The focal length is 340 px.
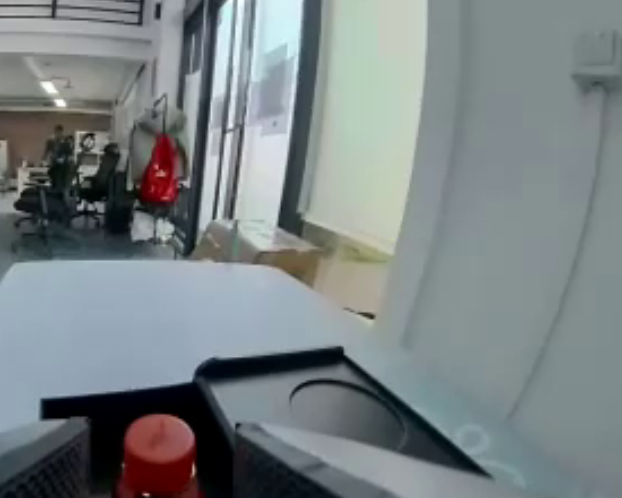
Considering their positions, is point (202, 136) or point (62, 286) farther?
point (202, 136)

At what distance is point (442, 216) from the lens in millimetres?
787

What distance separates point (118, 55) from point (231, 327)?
4853mm

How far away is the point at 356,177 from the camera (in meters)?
1.53

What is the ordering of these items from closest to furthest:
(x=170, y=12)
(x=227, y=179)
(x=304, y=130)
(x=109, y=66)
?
(x=304, y=130)
(x=227, y=179)
(x=170, y=12)
(x=109, y=66)

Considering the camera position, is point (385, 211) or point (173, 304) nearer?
point (173, 304)

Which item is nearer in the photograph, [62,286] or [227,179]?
[62,286]

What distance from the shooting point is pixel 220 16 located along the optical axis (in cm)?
271.6

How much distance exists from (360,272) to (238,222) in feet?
1.95

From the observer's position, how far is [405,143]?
1.31 metres

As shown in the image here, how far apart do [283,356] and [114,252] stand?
3.19 meters

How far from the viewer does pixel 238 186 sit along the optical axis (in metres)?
2.36

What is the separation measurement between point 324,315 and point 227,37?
2768 millimetres

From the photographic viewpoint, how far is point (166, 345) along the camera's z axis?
0.40 metres

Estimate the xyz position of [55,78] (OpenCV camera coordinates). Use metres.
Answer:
(-3.757, -2.880, 4.035)

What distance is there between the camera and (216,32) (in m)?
2.80

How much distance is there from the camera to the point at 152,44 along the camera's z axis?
147.94 inches

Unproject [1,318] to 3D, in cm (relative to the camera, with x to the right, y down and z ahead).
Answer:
(-40.4, 9.6, 32.2)

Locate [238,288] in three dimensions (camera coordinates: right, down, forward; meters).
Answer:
(-0.136, 0.077, 0.659)

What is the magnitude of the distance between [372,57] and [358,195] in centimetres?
57.2

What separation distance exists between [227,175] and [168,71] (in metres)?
2.02

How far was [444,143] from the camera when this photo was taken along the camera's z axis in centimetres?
77.0

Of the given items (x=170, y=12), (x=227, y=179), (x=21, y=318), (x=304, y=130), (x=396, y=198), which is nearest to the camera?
(x=21, y=318)
